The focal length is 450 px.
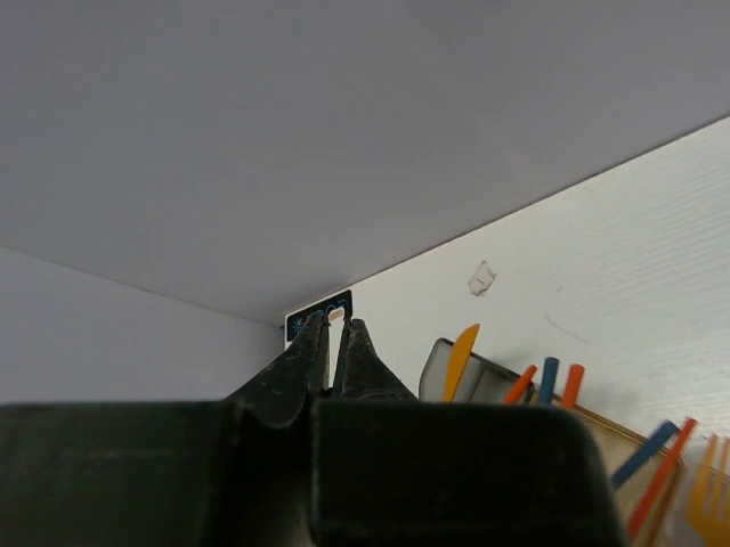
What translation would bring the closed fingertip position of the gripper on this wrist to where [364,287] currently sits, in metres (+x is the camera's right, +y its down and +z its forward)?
(0.014, -0.006, 0.342)

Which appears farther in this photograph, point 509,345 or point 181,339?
point 181,339

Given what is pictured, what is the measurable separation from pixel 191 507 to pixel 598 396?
330 millimetres

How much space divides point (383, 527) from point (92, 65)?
308 millimetres

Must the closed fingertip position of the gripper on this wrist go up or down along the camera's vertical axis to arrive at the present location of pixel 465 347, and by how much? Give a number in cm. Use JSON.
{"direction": "down", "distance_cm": 3.1}

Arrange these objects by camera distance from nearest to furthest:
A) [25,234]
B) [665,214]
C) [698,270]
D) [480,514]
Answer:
[480,514]
[698,270]
[665,214]
[25,234]

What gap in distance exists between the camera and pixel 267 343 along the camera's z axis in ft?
1.93

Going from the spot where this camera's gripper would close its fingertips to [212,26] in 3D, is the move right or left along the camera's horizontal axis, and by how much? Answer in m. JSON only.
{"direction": "left", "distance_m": 0.072}

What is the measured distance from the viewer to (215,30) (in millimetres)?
241

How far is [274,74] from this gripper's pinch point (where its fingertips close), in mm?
187

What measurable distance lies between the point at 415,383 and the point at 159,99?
30.2 cm

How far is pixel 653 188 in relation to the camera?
32.2cm

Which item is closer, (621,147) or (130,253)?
(621,147)

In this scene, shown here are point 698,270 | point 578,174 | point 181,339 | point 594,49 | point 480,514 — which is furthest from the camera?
point 181,339

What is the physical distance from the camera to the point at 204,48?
25.0cm

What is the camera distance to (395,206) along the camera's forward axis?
1.264ft

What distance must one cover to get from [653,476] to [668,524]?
2.2cm

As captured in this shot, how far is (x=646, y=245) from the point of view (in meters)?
0.31

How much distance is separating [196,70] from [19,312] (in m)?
0.29

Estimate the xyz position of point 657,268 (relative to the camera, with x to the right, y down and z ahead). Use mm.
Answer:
(207, -6, 305)

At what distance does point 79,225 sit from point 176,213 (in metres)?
0.09

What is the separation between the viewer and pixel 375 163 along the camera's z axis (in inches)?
13.31

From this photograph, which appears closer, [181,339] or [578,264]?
[578,264]

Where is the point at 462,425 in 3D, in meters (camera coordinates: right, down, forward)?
(0.008, 0.011, 0.033)

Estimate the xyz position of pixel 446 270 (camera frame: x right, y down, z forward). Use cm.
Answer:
(8.5, -0.7, 42.4)

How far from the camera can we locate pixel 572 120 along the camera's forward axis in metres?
0.31

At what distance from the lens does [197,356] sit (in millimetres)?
507
